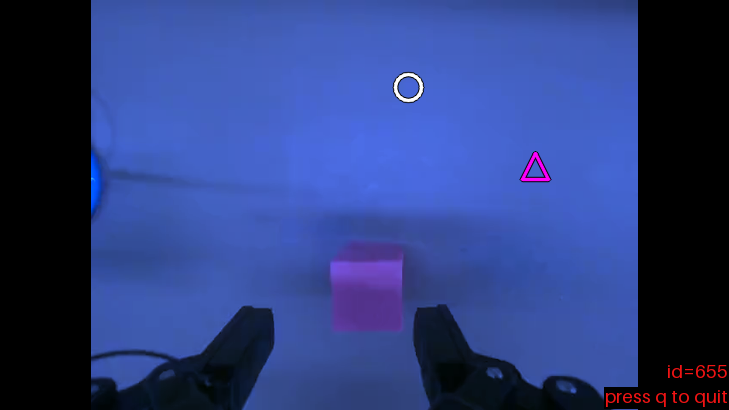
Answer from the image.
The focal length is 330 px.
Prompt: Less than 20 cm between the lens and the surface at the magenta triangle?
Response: No.

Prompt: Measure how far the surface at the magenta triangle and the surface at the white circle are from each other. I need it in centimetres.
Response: 17.2

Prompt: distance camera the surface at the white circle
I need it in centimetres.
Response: 38.1

